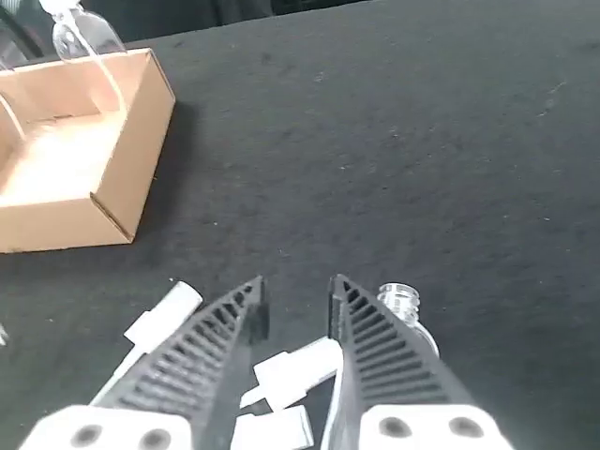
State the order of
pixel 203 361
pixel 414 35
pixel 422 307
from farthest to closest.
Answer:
pixel 414 35 → pixel 422 307 → pixel 203 361

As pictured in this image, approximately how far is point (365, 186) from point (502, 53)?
0.14 m

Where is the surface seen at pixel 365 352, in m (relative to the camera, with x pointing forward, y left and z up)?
(0.097, -0.016, -0.030)

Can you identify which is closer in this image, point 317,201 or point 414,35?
point 317,201

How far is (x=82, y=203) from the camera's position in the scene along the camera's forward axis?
25.3 centimetres

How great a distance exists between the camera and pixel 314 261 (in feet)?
0.80

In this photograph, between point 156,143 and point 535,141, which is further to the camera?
point 156,143

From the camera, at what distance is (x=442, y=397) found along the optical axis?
8.4cm

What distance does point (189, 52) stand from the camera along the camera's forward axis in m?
0.39

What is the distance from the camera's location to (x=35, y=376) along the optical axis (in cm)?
24.5

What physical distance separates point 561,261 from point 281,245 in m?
0.15

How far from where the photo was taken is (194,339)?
10.2 centimetres

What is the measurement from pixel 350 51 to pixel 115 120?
0.659 feet

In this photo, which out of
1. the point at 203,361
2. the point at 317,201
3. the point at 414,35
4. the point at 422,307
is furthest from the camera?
the point at 414,35

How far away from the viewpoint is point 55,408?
0.759ft

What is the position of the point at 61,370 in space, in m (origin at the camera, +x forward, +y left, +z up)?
(0.243, 0.132, -0.086)

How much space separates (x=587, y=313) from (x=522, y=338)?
0.03m

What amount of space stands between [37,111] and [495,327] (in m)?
0.39

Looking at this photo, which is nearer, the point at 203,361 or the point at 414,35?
the point at 203,361

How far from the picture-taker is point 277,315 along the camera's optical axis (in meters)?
0.23

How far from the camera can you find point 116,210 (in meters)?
0.27

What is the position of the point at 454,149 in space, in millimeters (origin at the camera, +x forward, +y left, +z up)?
(265, -100, 44)

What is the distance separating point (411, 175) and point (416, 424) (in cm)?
20.3
